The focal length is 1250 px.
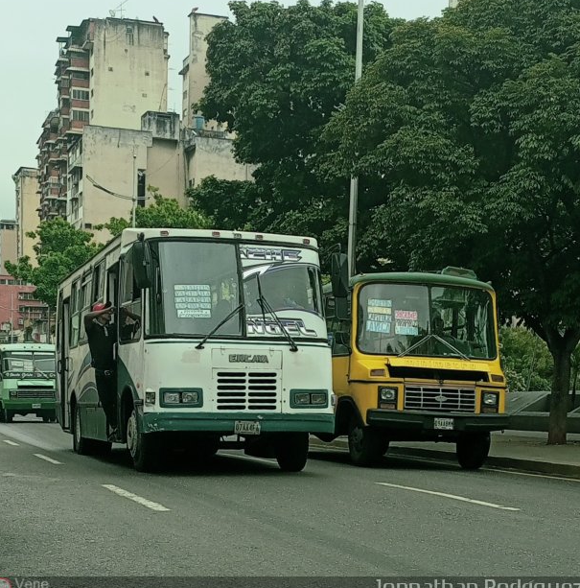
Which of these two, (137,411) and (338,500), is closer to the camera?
(338,500)

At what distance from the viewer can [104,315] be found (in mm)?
17007

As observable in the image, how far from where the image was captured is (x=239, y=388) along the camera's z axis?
598 inches

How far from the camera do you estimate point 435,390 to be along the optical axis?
58.7ft

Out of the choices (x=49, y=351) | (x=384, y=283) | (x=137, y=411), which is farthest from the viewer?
(x=49, y=351)

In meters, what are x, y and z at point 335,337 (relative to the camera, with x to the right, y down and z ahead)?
(0.69, 0.67, 19.25)

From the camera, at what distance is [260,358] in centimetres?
1527

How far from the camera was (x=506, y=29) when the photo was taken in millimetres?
22215

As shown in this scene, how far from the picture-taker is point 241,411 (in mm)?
15139

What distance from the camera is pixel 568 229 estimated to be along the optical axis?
23017 millimetres

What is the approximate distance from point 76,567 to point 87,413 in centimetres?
1136

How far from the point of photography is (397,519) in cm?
1068

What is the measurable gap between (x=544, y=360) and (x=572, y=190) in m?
27.0

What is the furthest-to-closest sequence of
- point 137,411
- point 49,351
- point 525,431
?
point 49,351, point 525,431, point 137,411

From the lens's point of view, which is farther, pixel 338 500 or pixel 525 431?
pixel 525 431

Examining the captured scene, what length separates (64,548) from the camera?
8.74 metres

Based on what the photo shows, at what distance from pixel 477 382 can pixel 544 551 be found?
9409 mm

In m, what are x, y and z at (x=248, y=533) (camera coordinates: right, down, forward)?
(-0.32, 1.83, 9.55)

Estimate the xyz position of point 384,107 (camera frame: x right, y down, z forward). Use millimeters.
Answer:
(1724, -3379, 22677)

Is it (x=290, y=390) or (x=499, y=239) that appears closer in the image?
(x=290, y=390)

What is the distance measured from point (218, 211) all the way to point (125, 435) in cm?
2375

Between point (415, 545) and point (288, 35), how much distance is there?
95.3ft

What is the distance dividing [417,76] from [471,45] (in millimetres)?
1225
